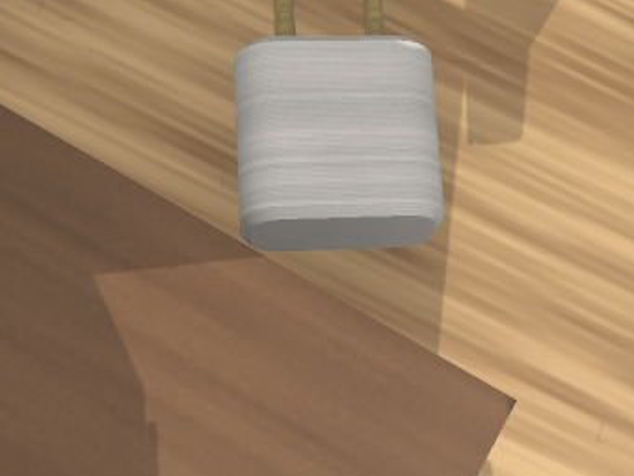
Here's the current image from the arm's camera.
> Give an estimate of the distance between the charger near (335, 136) and the block near (112, 452). Use inches. A rough figure will do.
4 inches
> Can you tell how far the charger near (335, 136) is from the camera (inches)? A rough figure will do.
9 inches
> Could you work out the distance between the point at (415, 372) and the point at (183, 25) (inches)? A rough figure will do.
5 inches
> Give the depth of the point at (93, 190) relative to the camera. Use inches. A rough figure will do.
6 inches
> Tell me the distance between the point at (502, 294) and the point at (71, 168). Use inches. A rough figure will do.
5 inches
> Can you see whether the block near (112, 452) or the point at (350, 2) is farther from the camera?
The point at (350, 2)
> Please estimate how far the point at (179, 203) lies from the point at (93, 190). Use inches. A rough figure will do.
4 inches
> Does the point at (179, 203) fall at a range of less than 19 inches from the camera? Answer yes or no.
Yes
